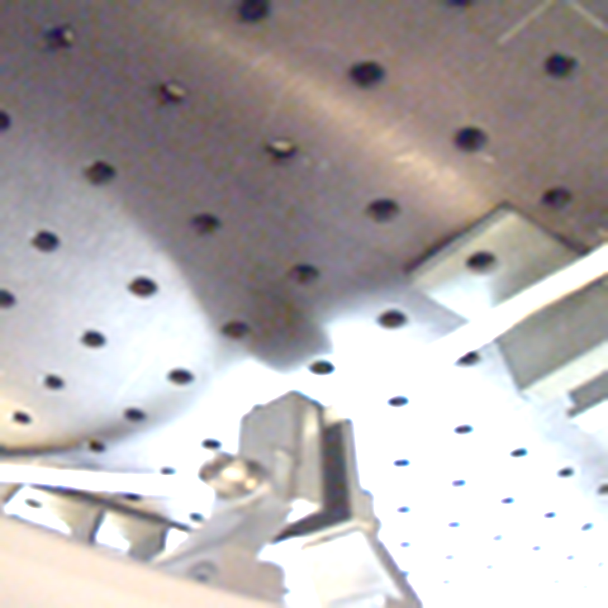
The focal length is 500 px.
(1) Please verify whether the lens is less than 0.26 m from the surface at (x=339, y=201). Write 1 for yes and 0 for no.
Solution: 1
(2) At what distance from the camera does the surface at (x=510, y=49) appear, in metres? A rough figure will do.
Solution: 0.10
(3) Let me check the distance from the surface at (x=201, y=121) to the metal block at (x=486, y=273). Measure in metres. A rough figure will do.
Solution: 0.07
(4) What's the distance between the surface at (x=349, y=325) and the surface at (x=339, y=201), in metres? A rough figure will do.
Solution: 0.04
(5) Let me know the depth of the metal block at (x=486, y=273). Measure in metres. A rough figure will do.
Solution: 0.13
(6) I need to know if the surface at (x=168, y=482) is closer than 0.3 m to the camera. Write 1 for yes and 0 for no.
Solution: 1
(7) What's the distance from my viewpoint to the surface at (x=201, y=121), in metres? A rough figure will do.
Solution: 0.11
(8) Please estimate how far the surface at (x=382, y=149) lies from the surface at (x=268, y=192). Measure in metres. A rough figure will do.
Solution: 0.02
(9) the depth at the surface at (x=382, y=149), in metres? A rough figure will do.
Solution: 0.11
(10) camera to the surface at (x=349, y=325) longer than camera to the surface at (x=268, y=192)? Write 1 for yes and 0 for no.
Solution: 1
